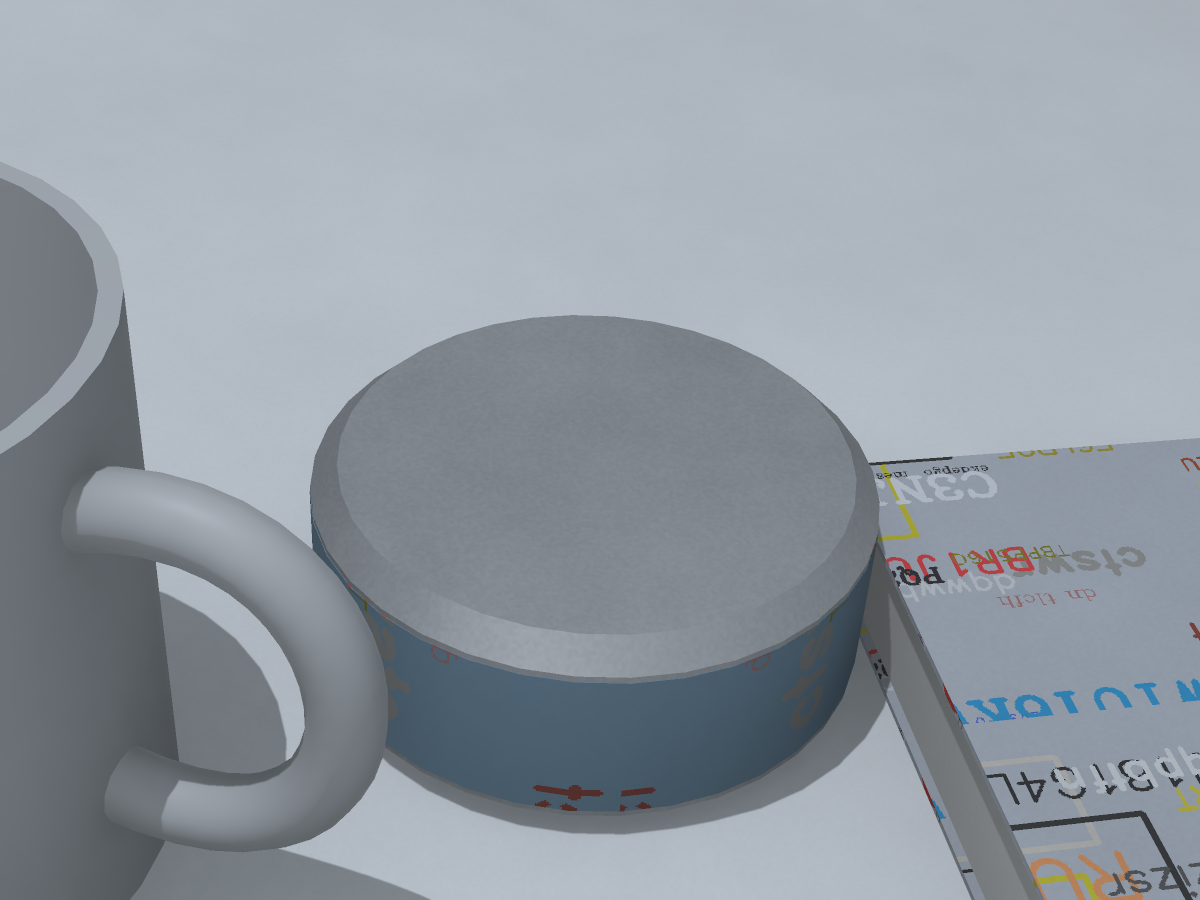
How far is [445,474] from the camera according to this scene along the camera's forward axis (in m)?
0.28

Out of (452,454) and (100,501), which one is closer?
(100,501)

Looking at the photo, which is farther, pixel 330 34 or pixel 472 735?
pixel 330 34

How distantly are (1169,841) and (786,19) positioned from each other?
0.30 meters

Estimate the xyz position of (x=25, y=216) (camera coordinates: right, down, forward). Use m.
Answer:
(-0.075, -0.030, 0.246)

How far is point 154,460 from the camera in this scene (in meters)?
0.33

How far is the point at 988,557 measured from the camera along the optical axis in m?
0.29

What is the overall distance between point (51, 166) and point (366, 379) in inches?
4.18

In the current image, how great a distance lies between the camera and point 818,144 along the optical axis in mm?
438

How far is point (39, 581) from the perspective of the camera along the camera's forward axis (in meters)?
0.21

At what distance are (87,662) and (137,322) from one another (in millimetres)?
149

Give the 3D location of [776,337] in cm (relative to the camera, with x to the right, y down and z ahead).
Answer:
(3.5, -2.2, 37.2)

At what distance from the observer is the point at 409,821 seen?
269 mm

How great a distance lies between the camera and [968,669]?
270 mm

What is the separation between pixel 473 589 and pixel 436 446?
32mm

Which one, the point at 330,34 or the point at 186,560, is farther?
the point at 330,34

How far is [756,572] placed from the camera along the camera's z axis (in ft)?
0.86
